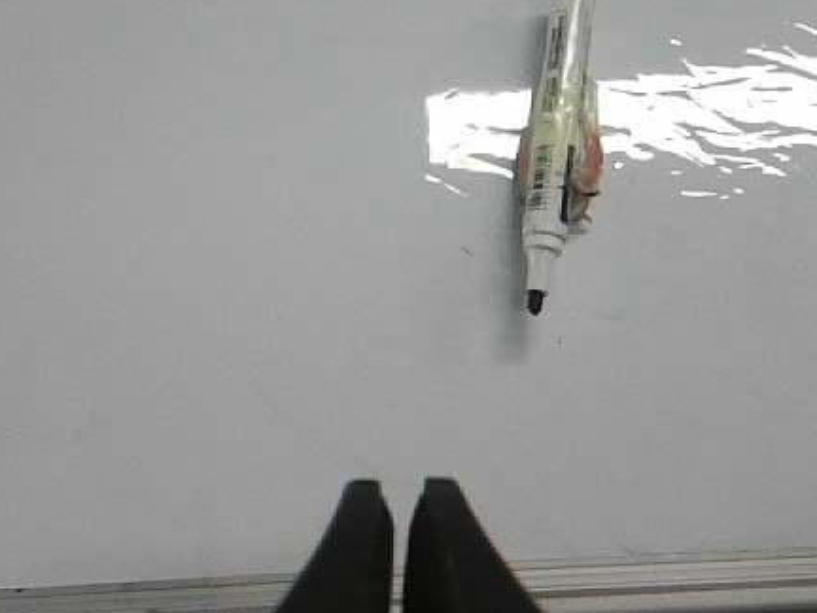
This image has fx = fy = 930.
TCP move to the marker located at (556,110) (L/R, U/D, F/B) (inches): right 2.1 / up 0.7 / forward 8.2
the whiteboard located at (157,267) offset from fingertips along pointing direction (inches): 7.9
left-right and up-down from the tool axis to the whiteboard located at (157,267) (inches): left 3.1 / down 1.3
